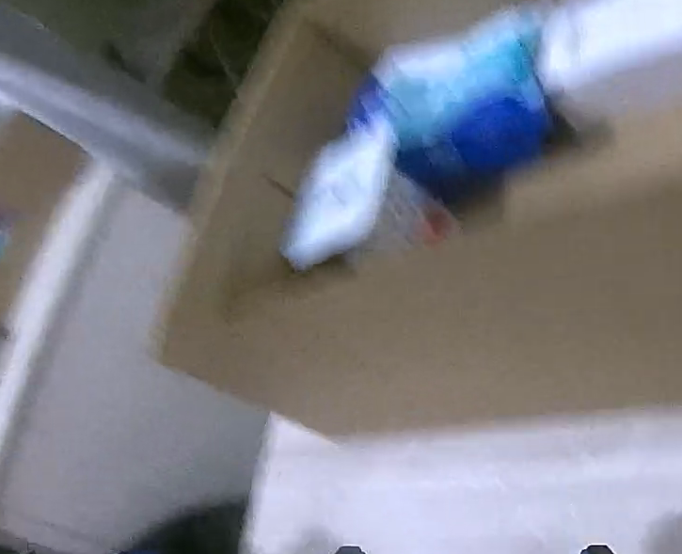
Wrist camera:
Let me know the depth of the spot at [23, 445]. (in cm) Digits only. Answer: 60.3
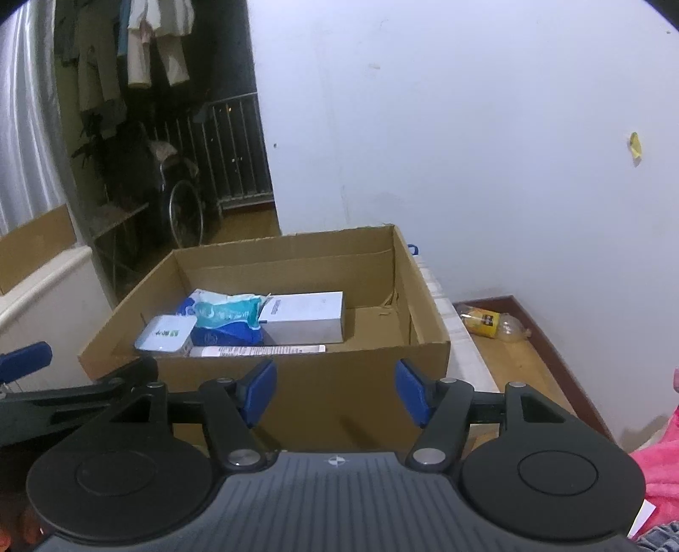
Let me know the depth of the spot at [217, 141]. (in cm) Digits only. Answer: 379.2
